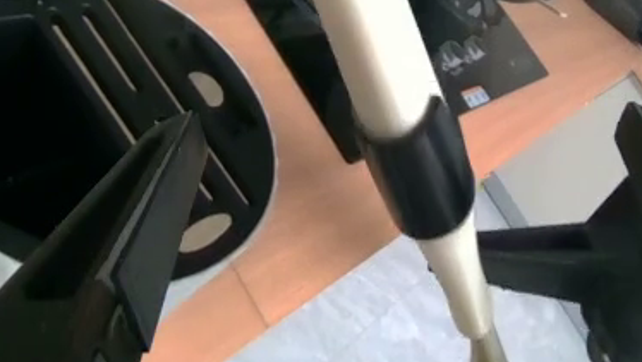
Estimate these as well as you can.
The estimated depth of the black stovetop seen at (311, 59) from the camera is 646 millimeters.
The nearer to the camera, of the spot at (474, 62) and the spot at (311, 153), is the spot at (311, 153).
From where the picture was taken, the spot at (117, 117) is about 214 millimeters away.
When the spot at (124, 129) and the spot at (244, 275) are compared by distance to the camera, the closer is the spot at (124, 129).
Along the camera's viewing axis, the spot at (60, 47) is 209 millimeters out.
